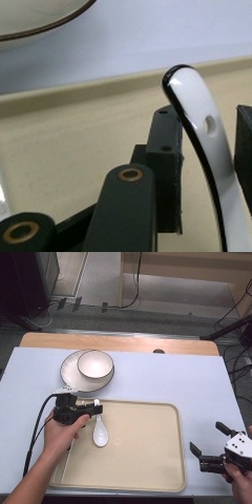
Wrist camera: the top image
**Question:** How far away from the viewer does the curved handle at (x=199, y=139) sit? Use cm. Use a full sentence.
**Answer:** The distance from the camera to the curved handle at (x=199, y=139) is 8.7 cm.

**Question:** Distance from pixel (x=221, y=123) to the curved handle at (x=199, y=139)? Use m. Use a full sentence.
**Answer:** distance from the curved handle at (x=199, y=139) to pixel (x=221, y=123) is roughly 0.011 m

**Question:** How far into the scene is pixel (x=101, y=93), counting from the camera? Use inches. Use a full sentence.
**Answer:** The distance between the lens and pixel (x=101, y=93) is 5.9 in.

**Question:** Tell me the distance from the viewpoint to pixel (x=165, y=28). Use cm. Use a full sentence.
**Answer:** From the lens, pixel (x=165, y=28) is about 21.1 cm away.

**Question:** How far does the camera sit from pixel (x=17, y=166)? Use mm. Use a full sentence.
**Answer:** From the viewpoint of this photo, pixel (x=17, y=166) is 126 mm away.

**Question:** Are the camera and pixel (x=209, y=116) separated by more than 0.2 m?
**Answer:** No.

